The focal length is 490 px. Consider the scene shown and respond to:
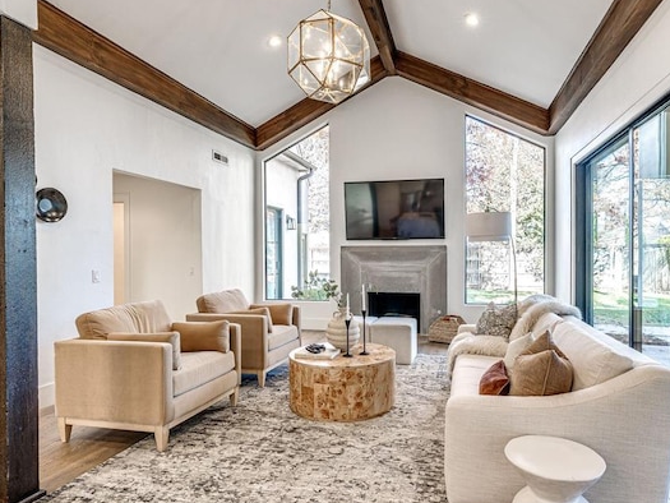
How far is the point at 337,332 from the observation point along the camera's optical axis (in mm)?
3952

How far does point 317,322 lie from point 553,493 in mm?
6359

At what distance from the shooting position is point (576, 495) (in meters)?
1.86

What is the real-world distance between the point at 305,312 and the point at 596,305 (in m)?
4.35

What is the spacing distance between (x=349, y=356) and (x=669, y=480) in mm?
2175

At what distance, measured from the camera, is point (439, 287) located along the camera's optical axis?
24.9 ft

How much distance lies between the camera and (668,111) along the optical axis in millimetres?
3578

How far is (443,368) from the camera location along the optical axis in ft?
17.4

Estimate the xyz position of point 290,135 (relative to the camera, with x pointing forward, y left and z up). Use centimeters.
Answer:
(823, 75, 191)

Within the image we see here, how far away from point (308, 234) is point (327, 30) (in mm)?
4983

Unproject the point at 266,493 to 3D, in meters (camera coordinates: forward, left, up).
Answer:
(2.44, 0.35, -1.23)

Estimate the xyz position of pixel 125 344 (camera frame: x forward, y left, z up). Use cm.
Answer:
(304, 132, -58)

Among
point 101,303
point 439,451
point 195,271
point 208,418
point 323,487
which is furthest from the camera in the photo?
point 195,271

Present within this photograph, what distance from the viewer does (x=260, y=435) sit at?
3272 mm

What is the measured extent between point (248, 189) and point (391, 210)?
2.37 metres

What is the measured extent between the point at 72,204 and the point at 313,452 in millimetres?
3080

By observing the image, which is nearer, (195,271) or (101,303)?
(101,303)

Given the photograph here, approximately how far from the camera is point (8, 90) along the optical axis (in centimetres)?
233

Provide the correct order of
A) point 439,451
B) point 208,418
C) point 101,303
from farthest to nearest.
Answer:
point 101,303, point 208,418, point 439,451

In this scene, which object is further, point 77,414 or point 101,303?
point 101,303

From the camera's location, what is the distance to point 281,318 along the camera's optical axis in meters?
5.43

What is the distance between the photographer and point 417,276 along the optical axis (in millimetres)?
7685

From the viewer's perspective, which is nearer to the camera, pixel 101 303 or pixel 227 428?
pixel 227 428
